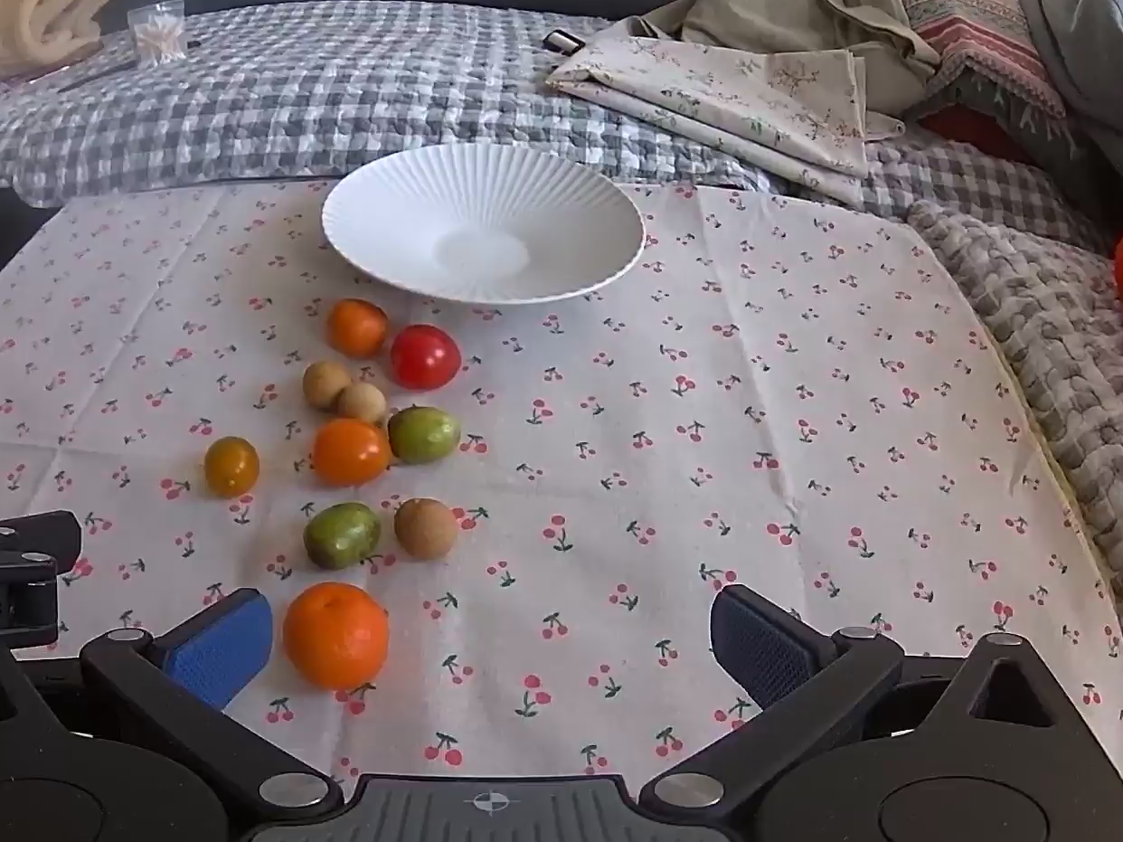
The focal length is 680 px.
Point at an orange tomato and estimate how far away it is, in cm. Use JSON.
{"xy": [353, 326], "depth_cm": 37.6}
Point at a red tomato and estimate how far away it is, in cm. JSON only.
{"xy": [424, 354], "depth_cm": 36.3}
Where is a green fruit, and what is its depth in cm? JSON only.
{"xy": [344, 534], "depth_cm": 28.8}
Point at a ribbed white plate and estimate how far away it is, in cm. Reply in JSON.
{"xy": [469, 223], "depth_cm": 48.4}
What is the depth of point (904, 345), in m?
0.402
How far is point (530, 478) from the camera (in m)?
0.332
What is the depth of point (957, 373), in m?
0.380
